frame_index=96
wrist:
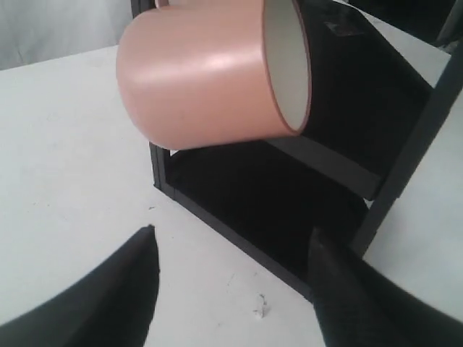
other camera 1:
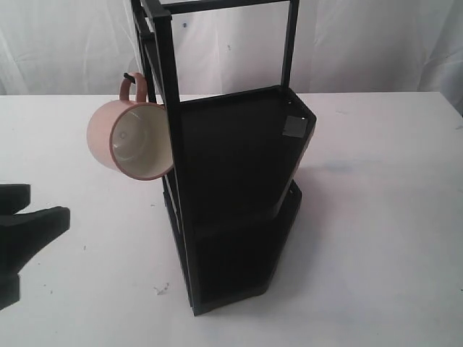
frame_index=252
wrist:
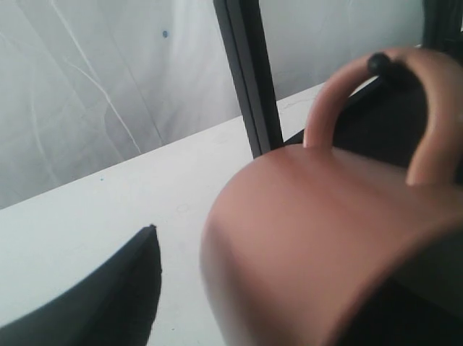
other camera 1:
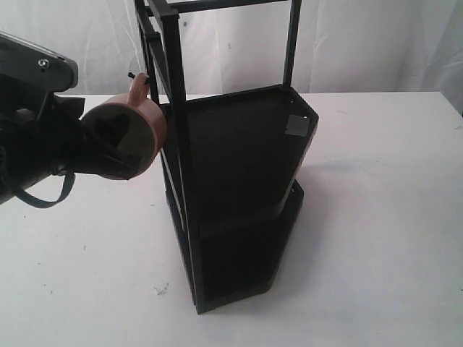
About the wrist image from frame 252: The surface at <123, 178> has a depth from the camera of 58.4 cm.
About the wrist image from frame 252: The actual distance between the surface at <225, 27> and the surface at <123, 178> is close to 46.2 cm.
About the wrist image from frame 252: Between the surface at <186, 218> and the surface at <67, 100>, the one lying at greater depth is the surface at <67, 100>.
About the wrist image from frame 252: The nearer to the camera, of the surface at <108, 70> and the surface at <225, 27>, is the surface at <225, 27>.
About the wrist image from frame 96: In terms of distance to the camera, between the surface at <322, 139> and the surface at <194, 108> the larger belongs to the surface at <322, 139>.
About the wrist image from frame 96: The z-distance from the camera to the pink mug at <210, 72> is 17.7 cm.
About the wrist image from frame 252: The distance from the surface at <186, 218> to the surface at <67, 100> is 32.3 cm.
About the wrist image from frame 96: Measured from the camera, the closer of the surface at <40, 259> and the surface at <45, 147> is the surface at <40, 259>.
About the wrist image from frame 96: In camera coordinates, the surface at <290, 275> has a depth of 34.7 cm.
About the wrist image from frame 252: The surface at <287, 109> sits 65.3 cm from the camera.
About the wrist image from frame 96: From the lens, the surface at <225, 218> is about 38.7 cm away.
